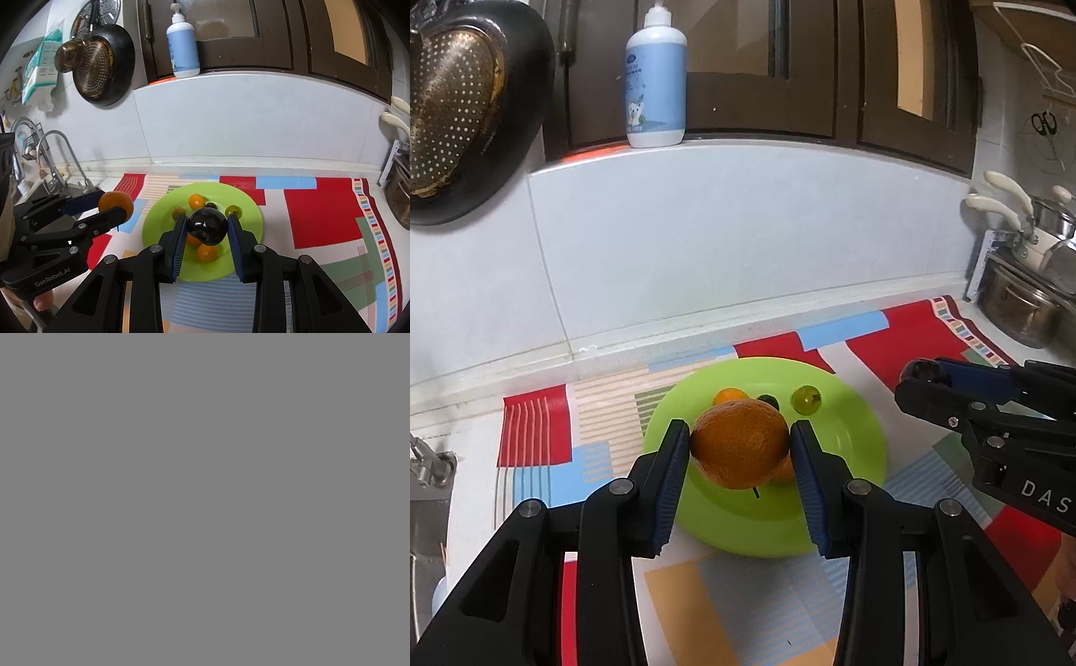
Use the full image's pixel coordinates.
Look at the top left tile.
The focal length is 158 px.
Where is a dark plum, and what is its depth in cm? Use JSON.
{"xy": [208, 226], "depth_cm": 10.5}
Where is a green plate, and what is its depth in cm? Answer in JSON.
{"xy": [227, 261], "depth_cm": 21.0}
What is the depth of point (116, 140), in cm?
39.3
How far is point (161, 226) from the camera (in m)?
0.280
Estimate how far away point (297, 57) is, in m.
0.239
